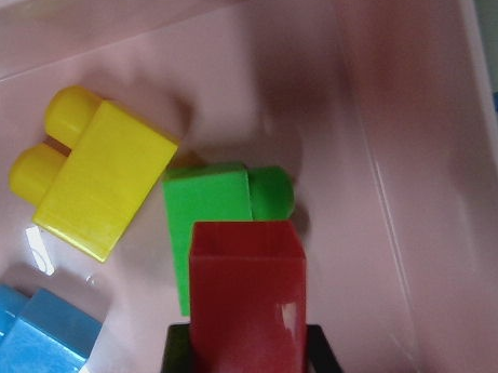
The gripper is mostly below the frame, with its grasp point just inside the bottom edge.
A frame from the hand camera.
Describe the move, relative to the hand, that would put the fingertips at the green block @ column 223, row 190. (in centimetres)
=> left by 0.5 centimetres, up by 4.4 centimetres, forward by 6.2 centimetres
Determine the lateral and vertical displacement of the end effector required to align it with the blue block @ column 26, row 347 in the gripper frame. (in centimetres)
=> left by 9.5 centimetres, down by 2.9 centimetres
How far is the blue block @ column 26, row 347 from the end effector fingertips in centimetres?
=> 11.9 centimetres
